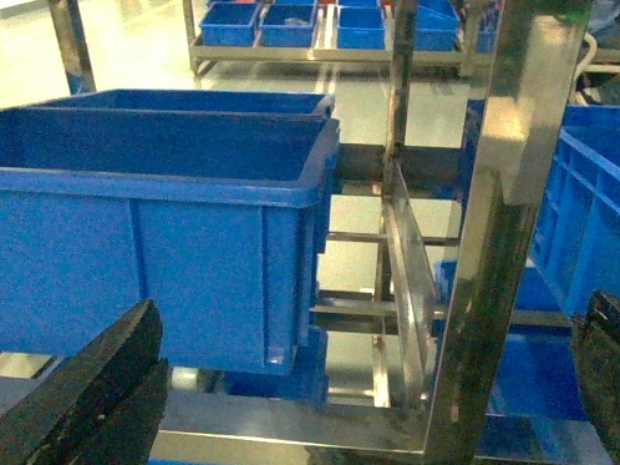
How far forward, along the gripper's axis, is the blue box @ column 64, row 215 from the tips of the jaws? Along where the gripper points, the separation between its tips and the blue box @ column 64, row 215 is 26.0 cm.
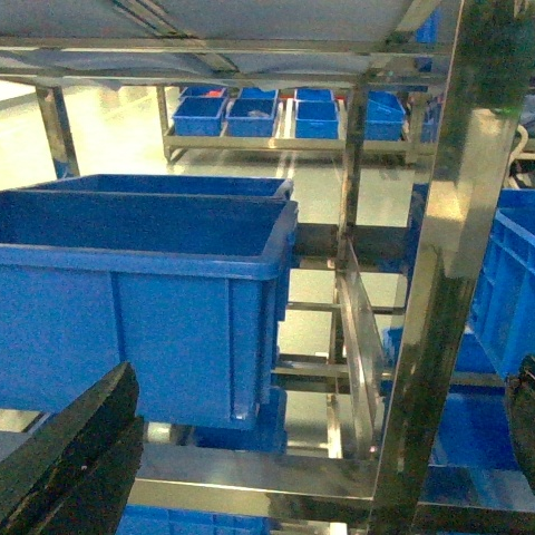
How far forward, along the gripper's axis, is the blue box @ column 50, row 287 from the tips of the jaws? Along where the gripper points, the separation between its tips and the blue box @ column 50, row 287 is 26.2 cm.
